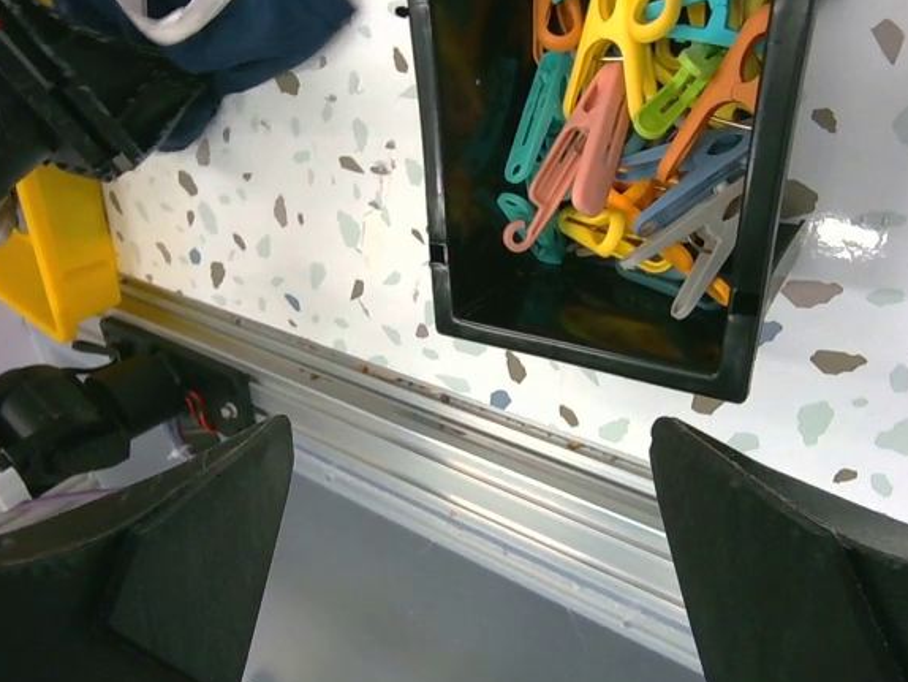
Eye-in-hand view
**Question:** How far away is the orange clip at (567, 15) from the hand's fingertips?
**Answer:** 16.5 cm

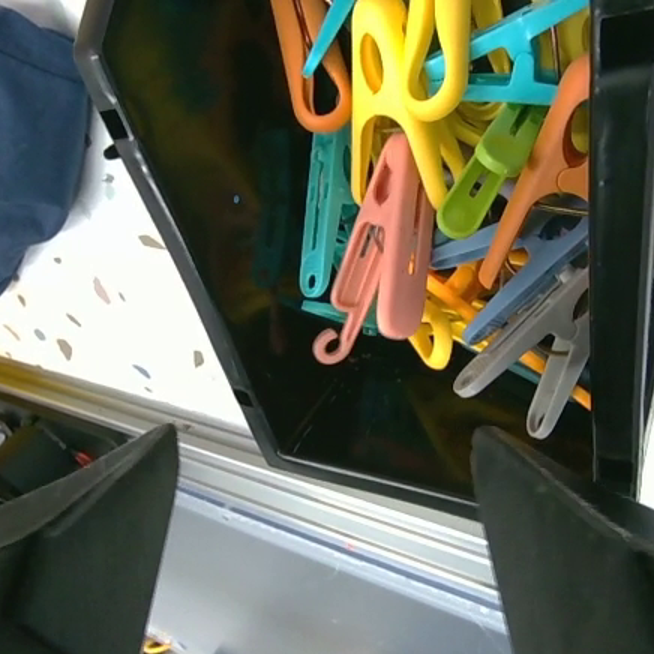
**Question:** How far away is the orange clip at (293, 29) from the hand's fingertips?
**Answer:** 11.3 cm

